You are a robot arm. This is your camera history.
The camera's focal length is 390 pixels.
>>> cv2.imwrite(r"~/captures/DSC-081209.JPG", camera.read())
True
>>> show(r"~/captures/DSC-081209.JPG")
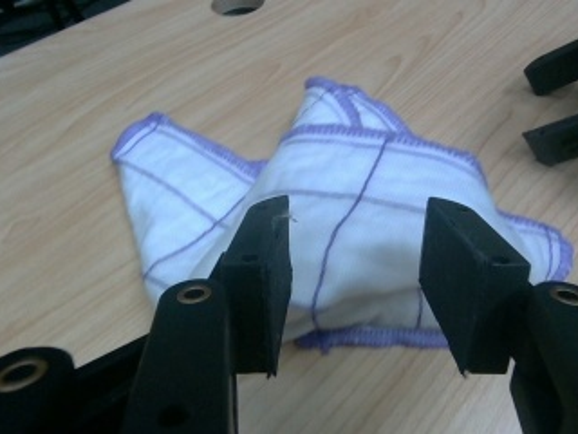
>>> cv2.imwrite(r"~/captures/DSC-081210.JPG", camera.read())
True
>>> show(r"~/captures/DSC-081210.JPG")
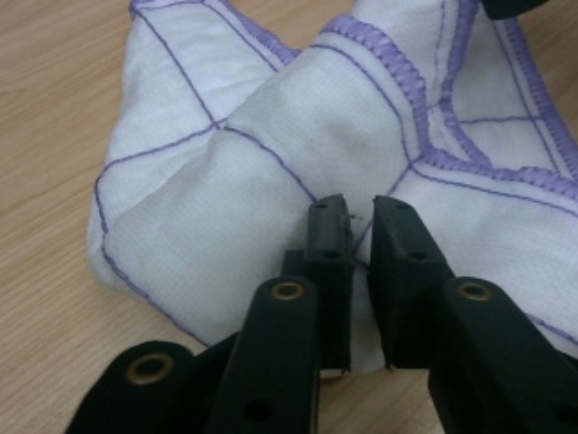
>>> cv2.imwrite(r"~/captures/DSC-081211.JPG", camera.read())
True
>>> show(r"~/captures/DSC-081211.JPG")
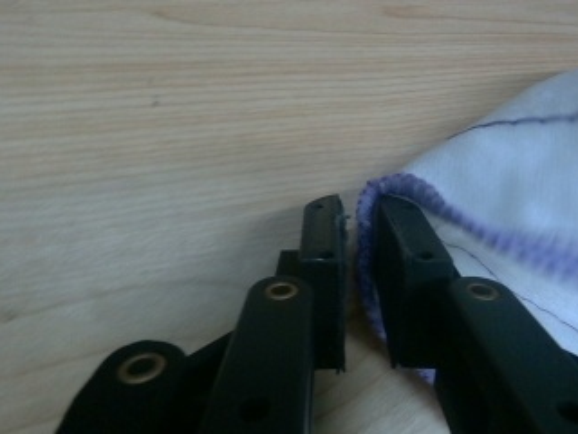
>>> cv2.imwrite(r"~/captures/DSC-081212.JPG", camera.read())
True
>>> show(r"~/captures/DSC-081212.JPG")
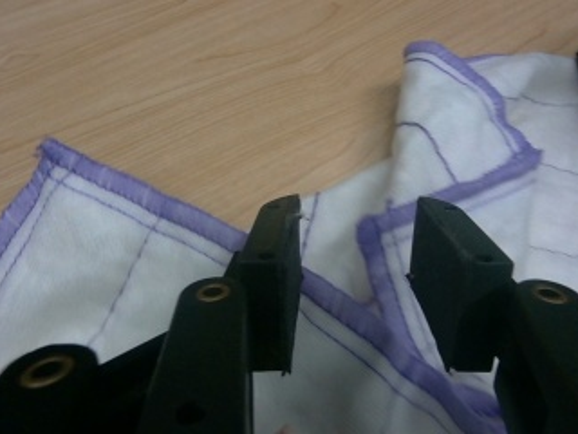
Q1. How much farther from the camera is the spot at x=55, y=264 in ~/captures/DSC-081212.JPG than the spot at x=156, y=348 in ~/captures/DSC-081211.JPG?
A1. 0.097 m

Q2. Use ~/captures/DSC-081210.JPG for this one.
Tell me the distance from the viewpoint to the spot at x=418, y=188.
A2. 0.114 m

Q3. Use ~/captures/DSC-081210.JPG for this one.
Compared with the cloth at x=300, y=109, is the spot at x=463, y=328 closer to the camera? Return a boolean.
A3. True

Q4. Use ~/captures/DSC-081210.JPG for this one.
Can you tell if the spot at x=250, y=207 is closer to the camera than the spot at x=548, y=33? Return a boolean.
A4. True

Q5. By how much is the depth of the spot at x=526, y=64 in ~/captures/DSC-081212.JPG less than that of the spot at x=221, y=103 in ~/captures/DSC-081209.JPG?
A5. 0.089 m

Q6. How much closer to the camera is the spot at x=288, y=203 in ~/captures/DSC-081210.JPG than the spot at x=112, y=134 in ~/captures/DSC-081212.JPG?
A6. 0.105 m

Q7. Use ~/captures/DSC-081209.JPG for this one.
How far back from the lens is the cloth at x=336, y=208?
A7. 0.163 m

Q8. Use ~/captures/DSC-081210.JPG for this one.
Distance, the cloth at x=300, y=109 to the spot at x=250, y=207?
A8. 0.026 m

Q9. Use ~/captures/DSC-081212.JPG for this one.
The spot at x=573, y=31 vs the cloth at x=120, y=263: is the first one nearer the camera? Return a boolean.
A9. False

